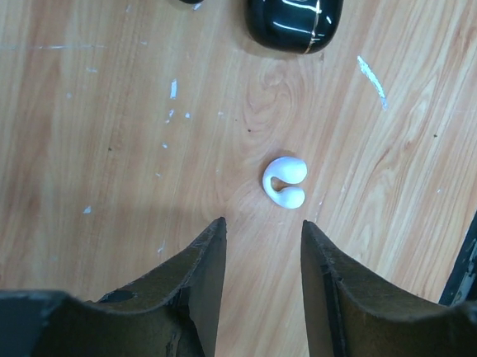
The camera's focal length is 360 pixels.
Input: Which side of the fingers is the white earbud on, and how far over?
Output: Right 1.1 cm
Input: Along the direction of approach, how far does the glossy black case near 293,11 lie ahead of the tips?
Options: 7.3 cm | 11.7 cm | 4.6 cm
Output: 7.3 cm
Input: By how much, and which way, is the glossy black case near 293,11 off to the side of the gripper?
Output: Right 1.2 cm
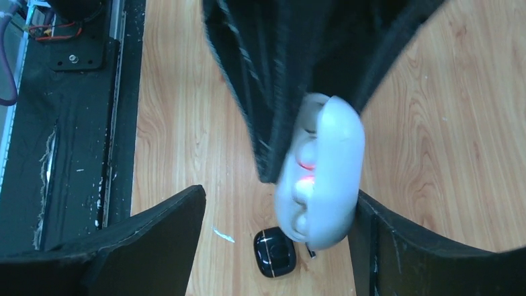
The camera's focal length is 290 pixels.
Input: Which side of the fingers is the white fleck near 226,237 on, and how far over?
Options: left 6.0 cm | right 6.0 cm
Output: left 6.0 cm
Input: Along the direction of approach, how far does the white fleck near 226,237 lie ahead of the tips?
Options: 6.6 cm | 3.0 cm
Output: 6.6 cm
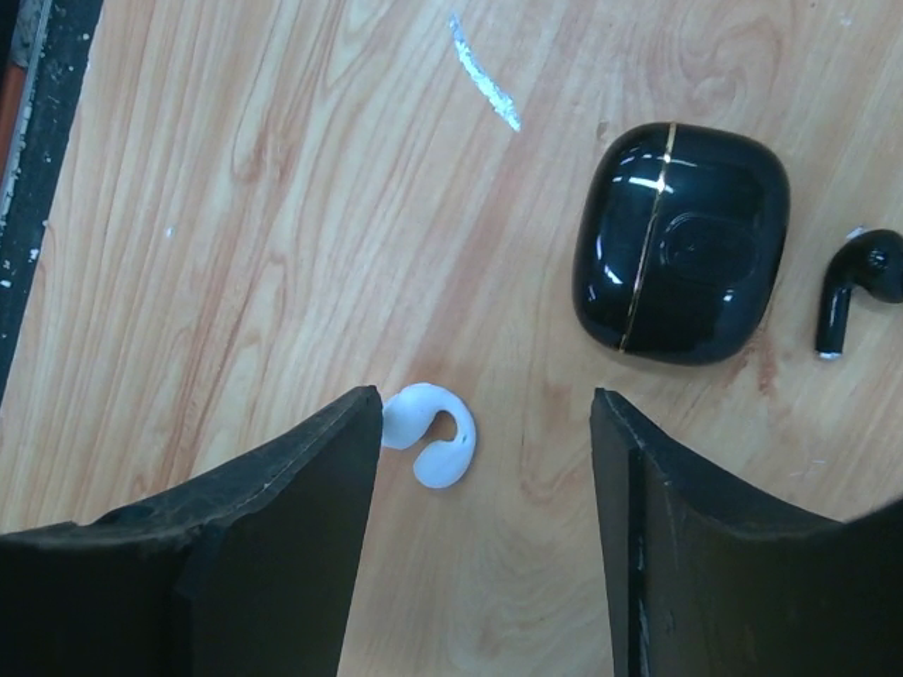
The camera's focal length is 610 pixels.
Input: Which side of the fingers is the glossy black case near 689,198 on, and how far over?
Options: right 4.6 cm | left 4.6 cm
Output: right 4.6 cm
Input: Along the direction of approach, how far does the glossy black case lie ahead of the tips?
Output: 2.3 cm
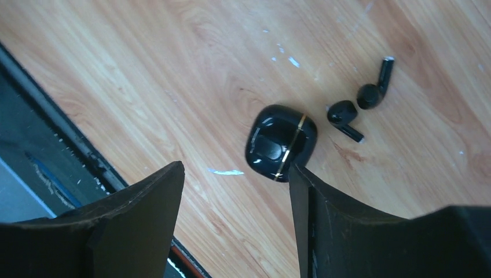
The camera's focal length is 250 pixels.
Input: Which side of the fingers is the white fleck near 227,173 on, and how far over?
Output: Left 0.7 cm
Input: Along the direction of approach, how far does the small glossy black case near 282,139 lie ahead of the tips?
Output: 2.1 cm
